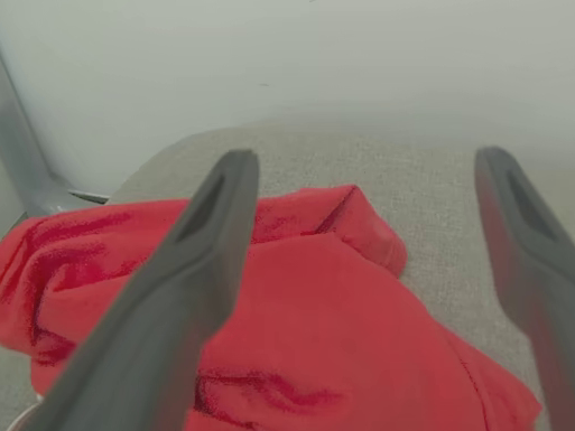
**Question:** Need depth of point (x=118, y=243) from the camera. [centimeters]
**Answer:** About 23.9cm

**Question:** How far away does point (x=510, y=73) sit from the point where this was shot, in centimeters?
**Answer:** About 50.3cm

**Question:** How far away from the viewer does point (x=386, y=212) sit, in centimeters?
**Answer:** About 35.8cm

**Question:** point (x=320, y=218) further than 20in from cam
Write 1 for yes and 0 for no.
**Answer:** 0

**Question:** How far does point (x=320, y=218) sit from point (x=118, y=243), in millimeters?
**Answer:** About 88mm

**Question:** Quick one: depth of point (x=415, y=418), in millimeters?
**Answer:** About 217mm

